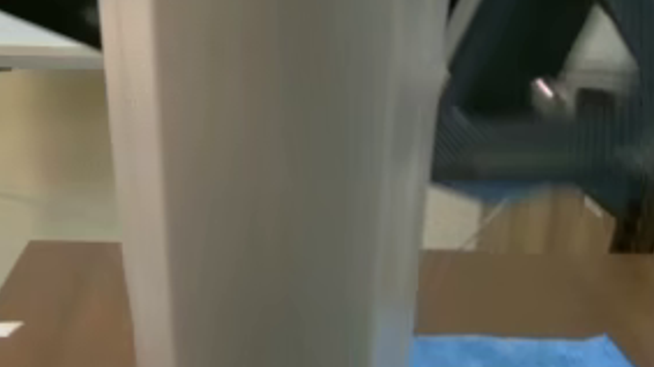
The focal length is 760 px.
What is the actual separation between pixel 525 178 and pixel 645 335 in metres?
0.748

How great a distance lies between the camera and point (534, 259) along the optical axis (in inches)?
36.25

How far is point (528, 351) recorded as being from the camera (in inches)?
29.03

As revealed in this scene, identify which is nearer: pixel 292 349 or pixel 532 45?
pixel 292 349

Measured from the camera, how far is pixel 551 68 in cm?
14.4

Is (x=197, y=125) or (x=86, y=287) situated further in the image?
(x=86, y=287)

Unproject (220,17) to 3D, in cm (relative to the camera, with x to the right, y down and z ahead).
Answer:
(-0.8, -1.2, 5.4)

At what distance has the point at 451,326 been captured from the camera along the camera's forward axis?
0.769 metres

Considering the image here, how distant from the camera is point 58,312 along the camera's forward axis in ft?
2.412

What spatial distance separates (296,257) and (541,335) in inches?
29.55

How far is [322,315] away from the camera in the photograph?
65mm

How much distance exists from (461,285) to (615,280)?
0.594 feet

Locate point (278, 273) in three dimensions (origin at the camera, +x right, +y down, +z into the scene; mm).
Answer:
(-4, 7, 63)

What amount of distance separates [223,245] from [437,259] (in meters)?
0.855

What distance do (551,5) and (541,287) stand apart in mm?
762

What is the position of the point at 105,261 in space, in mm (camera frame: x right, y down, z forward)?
(-252, 89, 844)

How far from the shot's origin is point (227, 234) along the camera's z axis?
6.2 cm

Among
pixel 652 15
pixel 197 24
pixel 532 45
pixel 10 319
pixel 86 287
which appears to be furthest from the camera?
pixel 86 287

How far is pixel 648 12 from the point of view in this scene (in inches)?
3.83

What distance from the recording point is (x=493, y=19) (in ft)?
0.453

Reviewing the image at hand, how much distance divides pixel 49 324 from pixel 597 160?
70.3 centimetres

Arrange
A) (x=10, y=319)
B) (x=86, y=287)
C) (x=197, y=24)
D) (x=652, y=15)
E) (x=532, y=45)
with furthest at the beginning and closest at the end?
1. (x=86, y=287)
2. (x=10, y=319)
3. (x=532, y=45)
4. (x=652, y=15)
5. (x=197, y=24)
